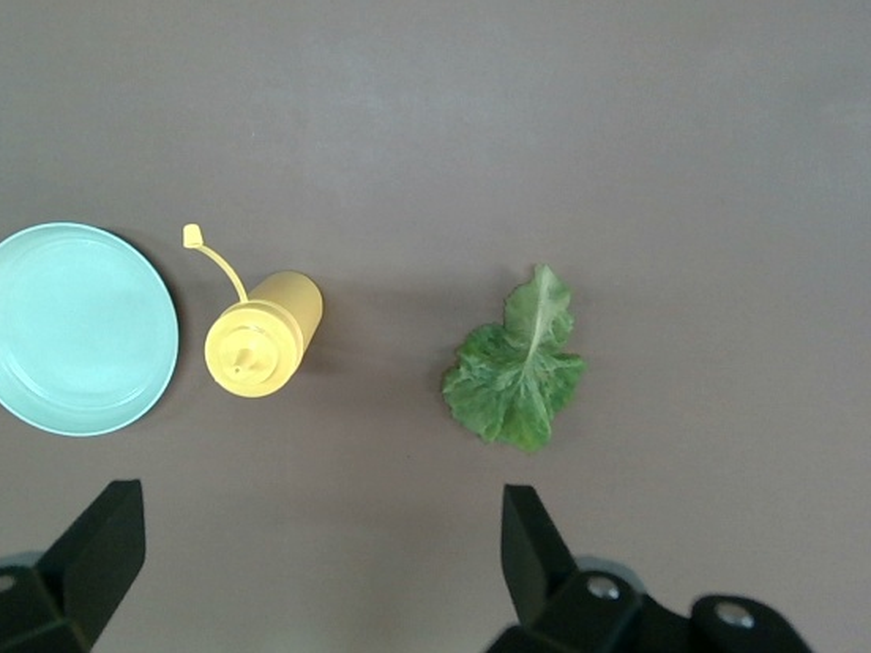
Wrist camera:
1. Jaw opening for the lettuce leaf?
10.5 cm
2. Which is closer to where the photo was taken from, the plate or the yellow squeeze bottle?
the yellow squeeze bottle
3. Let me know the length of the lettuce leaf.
15.8 cm
